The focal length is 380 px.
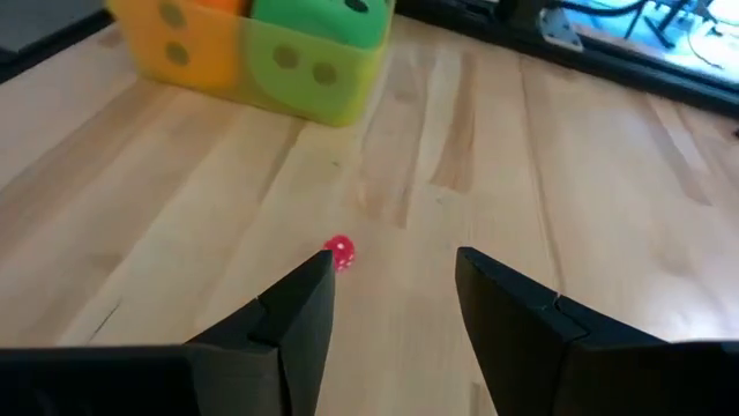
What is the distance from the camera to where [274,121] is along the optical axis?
0.893ft

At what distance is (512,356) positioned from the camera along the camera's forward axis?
0.245ft

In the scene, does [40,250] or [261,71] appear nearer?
[40,250]

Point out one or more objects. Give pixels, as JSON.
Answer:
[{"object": "tiny pink die", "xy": [340, 250]}]

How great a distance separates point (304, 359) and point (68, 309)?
0.481 feet

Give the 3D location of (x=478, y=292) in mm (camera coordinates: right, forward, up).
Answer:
(27, 90, -21)

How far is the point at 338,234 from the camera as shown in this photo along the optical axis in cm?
21.8

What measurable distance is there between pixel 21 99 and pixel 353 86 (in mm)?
210

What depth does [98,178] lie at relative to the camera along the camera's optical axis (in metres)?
0.21

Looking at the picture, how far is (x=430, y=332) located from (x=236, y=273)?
102mm

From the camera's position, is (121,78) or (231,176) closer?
(231,176)

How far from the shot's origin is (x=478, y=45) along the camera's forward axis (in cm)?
44.4

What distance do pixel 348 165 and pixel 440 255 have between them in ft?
0.29

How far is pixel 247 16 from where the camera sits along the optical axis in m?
0.24

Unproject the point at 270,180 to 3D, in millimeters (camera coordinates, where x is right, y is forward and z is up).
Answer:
(-60, 234, 16)

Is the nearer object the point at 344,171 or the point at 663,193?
the point at 344,171

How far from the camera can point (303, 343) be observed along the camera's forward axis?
73 millimetres

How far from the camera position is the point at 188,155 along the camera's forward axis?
9.19 inches
